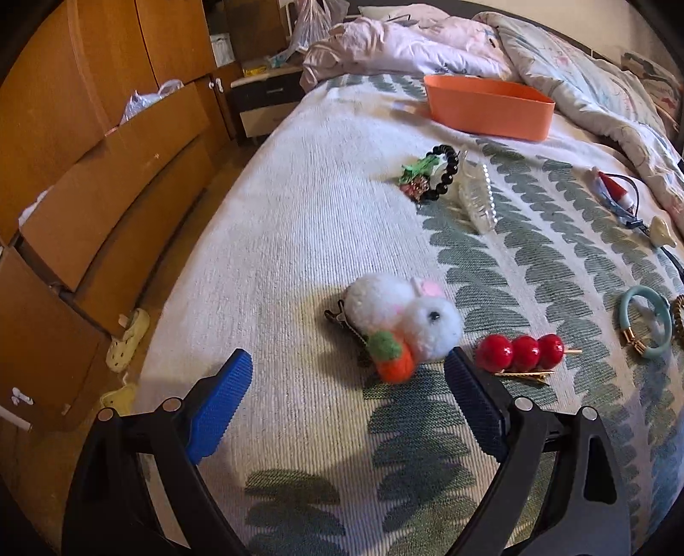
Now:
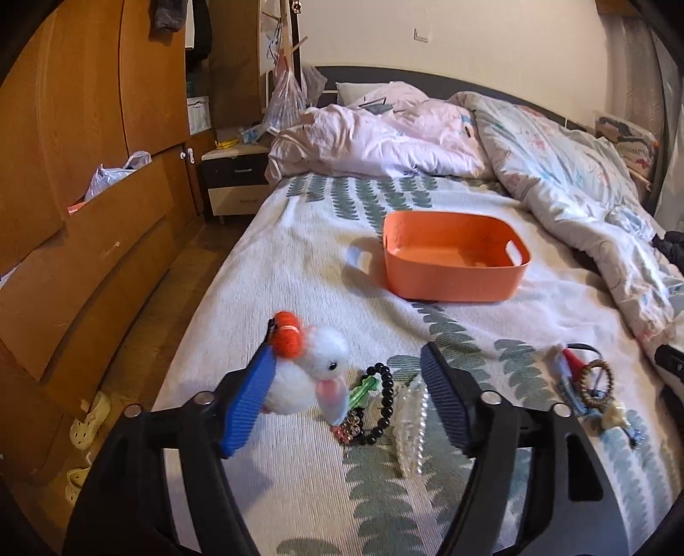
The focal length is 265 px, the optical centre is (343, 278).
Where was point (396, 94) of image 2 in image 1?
[419, 13]
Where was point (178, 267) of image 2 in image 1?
[215, 185]
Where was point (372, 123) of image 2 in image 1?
[400, 30]
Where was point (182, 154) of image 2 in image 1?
[210, 84]
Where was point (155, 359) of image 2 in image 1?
hidden
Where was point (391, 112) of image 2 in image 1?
[417, 26]
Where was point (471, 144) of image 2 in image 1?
[496, 53]
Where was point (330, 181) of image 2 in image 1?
[366, 77]
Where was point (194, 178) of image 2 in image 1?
[224, 105]
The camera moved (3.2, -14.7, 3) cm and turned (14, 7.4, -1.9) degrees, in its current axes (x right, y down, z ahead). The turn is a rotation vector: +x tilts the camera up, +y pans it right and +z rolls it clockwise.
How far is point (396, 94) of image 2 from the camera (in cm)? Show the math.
Match in image 1: (419, 13)
Lens distortion: too large to triangulate
Estimated depth ≈ 92.5 cm
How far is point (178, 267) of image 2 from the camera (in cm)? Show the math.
Match in image 1: (215, 185)
Lens distortion: too large to triangulate
Estimated depth ≈ 110.2 cm
